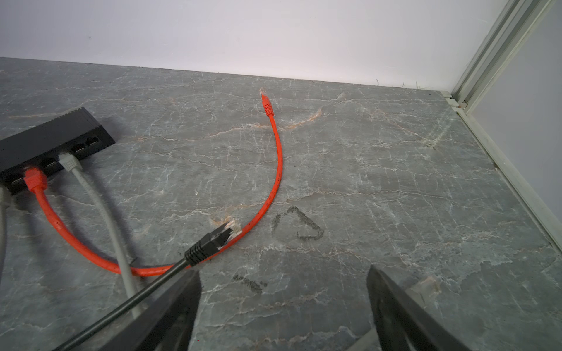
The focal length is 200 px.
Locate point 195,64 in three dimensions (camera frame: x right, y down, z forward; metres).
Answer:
(-0.193, -0.210, 0.427)

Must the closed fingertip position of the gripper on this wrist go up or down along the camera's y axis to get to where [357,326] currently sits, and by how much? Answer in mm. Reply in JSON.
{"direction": "down", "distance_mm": 56}

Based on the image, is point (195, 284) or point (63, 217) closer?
point (195, 284)

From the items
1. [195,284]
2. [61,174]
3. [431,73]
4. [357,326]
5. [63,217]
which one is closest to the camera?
[195,284]

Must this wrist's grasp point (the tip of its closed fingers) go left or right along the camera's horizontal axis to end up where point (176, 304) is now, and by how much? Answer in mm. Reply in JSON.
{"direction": "left", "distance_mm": 44}

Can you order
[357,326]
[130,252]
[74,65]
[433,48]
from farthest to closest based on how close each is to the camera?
[74,65]
[433,48]
[130,252]
[357,326]

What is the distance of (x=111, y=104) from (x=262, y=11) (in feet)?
0.981

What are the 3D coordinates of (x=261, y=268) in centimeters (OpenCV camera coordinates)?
(-1.9, 7.9, 16.6)

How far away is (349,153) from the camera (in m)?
0.256

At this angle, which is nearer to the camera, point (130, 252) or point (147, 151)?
point (130, 252)

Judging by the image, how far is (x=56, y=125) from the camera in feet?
0.815

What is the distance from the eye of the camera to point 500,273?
164 mm

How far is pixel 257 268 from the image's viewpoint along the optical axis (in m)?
0.166

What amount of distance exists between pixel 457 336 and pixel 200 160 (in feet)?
0.907

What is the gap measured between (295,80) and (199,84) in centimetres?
18.5

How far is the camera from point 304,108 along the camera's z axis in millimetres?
322

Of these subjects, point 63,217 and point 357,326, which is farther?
point 63,217

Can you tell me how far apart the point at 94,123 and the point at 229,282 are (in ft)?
0.844

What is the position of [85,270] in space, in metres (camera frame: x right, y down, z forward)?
(-0.166, 0.080, 0.165)

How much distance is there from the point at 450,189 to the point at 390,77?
0.857ft

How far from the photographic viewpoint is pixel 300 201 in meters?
0.209

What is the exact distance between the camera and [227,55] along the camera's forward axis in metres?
0.405

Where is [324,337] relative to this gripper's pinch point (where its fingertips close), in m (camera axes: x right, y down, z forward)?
(0.029, 0.060, 0.043)

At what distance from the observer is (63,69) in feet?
1.359

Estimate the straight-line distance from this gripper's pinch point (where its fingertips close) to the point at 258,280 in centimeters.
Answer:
7.7

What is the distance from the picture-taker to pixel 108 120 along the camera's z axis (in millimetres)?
301

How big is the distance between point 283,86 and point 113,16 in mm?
367
